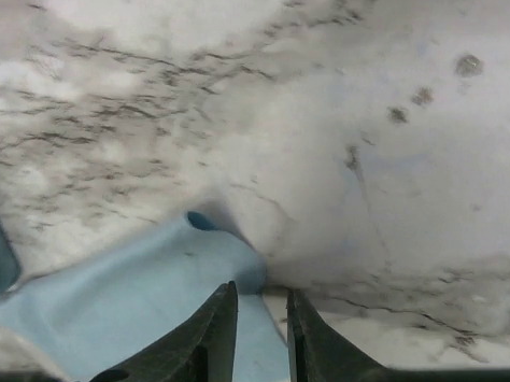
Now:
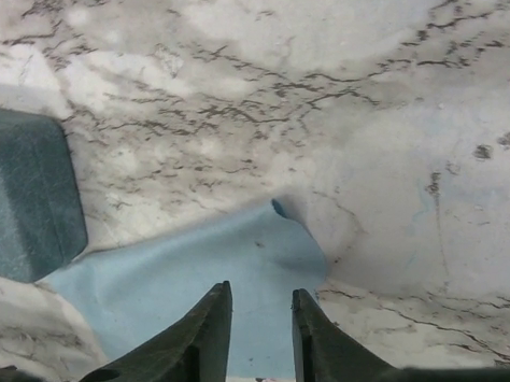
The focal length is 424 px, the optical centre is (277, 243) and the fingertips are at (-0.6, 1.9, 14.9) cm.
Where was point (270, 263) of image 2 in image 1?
[206, 270]
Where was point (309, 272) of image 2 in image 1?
[247, 273]
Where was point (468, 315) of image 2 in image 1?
[419, 294]
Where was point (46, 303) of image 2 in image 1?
[0, 336]
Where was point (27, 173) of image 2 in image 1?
out of view
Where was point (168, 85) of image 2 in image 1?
[54, 91]
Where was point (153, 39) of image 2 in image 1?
[24, 41]
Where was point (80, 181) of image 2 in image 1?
out of view
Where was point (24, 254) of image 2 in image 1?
out of view
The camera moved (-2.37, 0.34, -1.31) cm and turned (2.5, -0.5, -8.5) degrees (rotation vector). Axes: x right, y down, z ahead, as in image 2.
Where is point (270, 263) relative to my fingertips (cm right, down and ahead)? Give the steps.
In image 1: (206, 270)
Lens distortion: small
Corrected for the turn = (206, 270) rotated by (-2.5, 0.5, 8.5) degrees = (205, 278)
Shift in x = 205 - 270 = -65 px
Pixels from centre = 205 - 277 = -72 px
Depth = (focal length · move right - pixels from centre · move ahead) / shift = (424 · (-2.37) - (-72) · (-1.31)) / (-65) = (-1004.88 - 94.32) / (-65) = -1099.2 / (-65) = 16.9 cm
Right of the camera = (x - centre x) · depth / focal length = (270 - 277) · 16.9 / 424 = -0.3 cm
Down from the camera = (y - centre y) · depth / focal length = (263 - 243) · 16.9 / 424 = 0.8 cm
From the fingertips = (right, down, depth) - fingertips = (-0.3, 0.8, 16.9) - (-0.6, 1.9, 14.9) = (0.3, -1.1, 2.0) cm
Between the fingers? no
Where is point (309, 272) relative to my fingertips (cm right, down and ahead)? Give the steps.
In image 1: (247, 273)
Lens distortion: small
Corrected for the turn = (247, 273) rotated by (-2.5, 0.5, 8.5) degrees = (245, 287)
Shift in x = 245 - 309 = -64 px
Pixels from centre = 245 - 277 = -32 px
Depth = (focal length · move right - pixels from centre · move ahead) / shift = (424 · (-2.37) - (-32) · (-1.31)) / (-64) = (-1004.88 - 41.92) / (-64) = -1046.8 / (-64) = 16.4 cm
Right of the camera = (x - centre x) · depth / focal length = (309 - 277) · 16.4 / 424 = 1.2 cm
Down from the camera = (y - centre y) · depth / focal length = (272 - 243) · 16.4 / 424 = 1.1 cm
From the fingertips = (right, down, depth) - fingertips = (1.2, 1.1, 16.4) - (-0.6, 1.9, 14.9) = (1.8, -0.8, 1.5) cm
Between the fingers? maybe
